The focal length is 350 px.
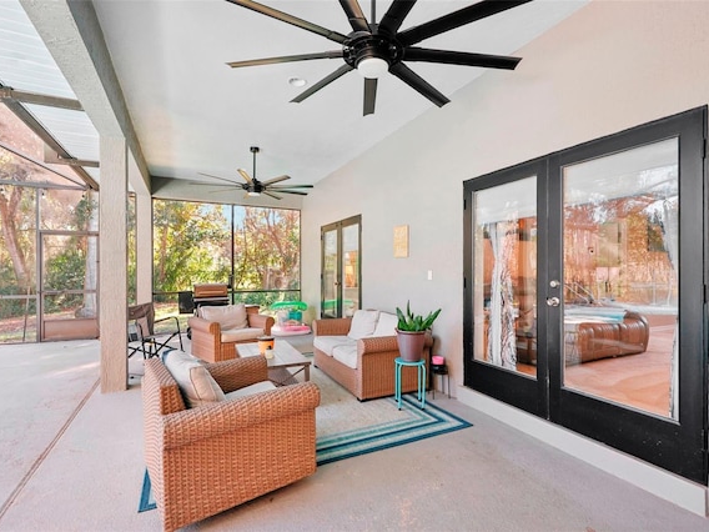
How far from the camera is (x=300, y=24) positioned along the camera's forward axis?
1.78 meters

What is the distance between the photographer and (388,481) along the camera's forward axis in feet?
7.14

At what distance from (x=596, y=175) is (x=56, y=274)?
8.28 metres

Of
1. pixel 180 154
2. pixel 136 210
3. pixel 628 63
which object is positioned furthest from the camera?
pixel 136 210

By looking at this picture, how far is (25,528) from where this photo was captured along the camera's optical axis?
1.77 meters

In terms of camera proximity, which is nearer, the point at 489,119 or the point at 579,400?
the point at 579,400

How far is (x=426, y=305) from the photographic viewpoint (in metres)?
4.09

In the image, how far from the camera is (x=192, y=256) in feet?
24.0

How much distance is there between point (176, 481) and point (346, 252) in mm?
4756

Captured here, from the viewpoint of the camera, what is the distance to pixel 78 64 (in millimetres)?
2516

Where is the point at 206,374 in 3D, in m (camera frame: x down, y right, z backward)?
(0.62, -0.85, -2.00)

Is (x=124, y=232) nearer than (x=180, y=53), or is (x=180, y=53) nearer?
(x=180, y=53)

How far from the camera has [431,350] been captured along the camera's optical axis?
12.4 feet

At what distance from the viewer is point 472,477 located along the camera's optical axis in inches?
87.6

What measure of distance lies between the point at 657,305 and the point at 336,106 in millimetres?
3397

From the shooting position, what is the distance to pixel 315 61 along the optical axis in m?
3.04

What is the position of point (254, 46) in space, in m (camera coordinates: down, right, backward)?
(-1.79, -0.82, -2.84)

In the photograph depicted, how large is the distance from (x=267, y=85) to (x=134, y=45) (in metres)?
1.13

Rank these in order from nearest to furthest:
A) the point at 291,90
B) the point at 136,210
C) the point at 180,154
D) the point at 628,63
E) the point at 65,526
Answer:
the point at 65,526 → the point at 628,63 → the point at 291,90 → the point at 180,154 → the point at 136,210

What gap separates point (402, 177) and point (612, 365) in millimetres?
3017

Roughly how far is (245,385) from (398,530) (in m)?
1.44

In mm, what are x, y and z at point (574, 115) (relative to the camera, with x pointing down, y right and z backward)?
(-1110, 1625, -2571)

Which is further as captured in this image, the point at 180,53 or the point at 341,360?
the point at 341,360
